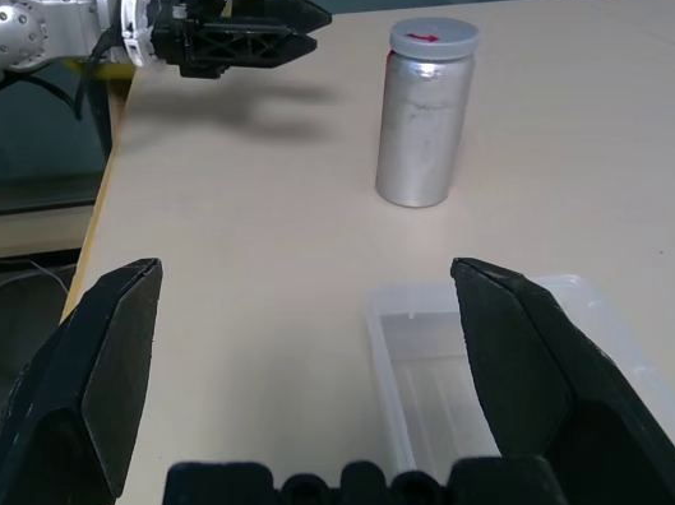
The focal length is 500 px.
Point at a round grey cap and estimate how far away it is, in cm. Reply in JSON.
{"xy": [417, 37], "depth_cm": 29.6}
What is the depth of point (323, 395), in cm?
23.6
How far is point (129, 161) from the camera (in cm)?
43.2
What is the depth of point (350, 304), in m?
0.283
